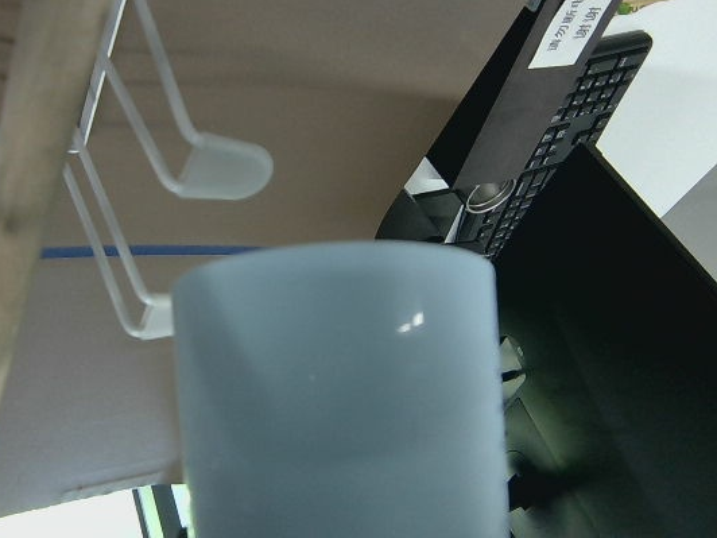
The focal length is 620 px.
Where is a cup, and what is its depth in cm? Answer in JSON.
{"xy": [338, 390], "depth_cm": 9.7}
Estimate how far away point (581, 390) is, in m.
0.478
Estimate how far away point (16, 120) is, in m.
0.112
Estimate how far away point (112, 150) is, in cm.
34.6
